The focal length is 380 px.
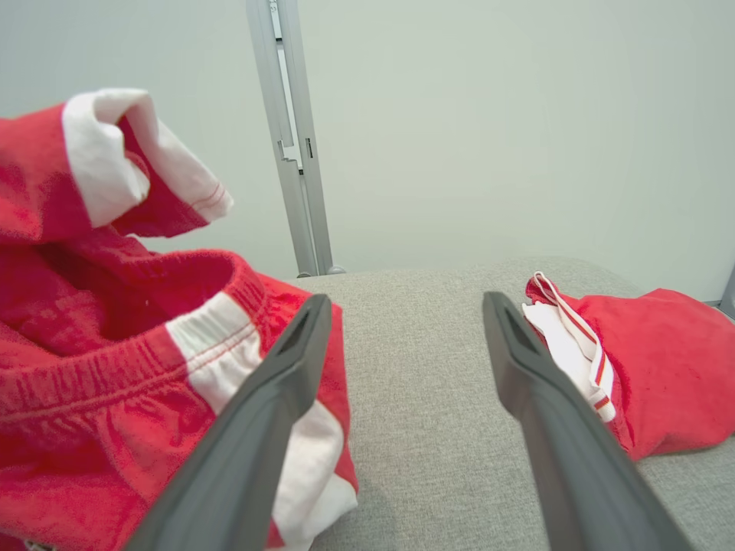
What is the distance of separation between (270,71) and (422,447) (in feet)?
2.098

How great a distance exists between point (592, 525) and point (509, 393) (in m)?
0.033

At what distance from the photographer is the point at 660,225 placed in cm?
76.7

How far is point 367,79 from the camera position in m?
0.655

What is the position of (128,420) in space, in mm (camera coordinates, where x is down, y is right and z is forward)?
(43, -71, 114)

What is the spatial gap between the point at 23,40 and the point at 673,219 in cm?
124.7

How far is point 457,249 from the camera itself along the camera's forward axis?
0.791 metres

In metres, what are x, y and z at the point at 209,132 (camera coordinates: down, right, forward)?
(-0.255, -0.280, 0.682)

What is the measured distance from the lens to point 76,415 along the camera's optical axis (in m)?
0.109

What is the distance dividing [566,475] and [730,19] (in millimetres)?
949

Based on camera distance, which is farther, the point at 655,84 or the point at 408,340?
the point at 655,84

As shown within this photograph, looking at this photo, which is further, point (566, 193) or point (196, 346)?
point (566, 193)

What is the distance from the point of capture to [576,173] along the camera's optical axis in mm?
721

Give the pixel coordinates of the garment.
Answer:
(56,337)

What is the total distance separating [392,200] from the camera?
74.7 centimetres

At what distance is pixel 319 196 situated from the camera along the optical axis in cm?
74.3

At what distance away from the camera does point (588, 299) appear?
332mm
